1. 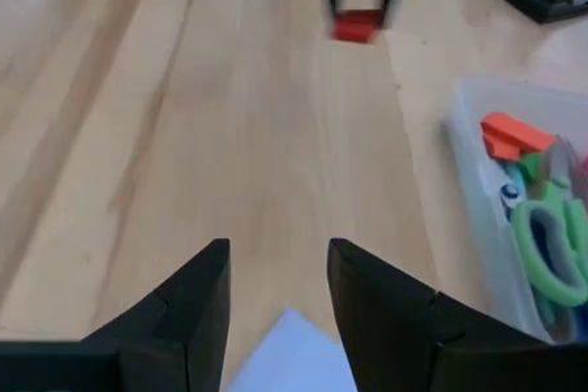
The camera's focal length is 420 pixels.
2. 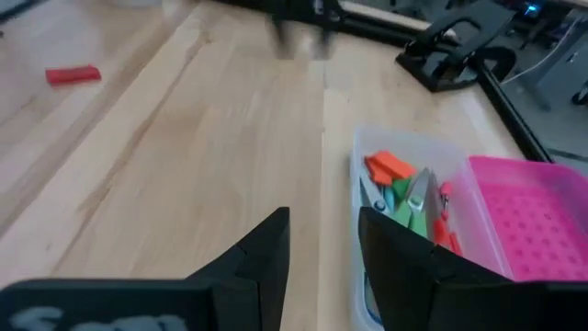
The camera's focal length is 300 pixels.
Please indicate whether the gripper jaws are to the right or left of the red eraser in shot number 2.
right
